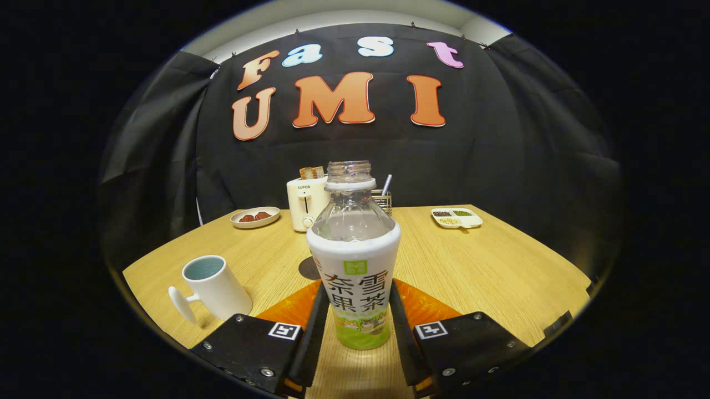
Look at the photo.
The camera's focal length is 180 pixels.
**Question:** Is the uncapped bottle @ (355, 266) set back farther from the camera than the point at (249, 103)? True or false?
**Answer:** False.

**Question:** Is the point at (215, 264) set back farther from the camera than the point at (355, 184)? True or false?
**Answer:** True.

**Question:** Is the point at (286, 215) set back farther from the camera than the point at (417, 230)? True or false?
**Answer:** True.

**Question:** Is the point at (463, 173) set back farther from the camera than the point at (473, 273)? True or false?
**Answer:** True.

**Question:** Distance, the point at (215, 264) to the uncapped bottle @ (355, 266) (millimetres)? Number only.
**Answer:** 241

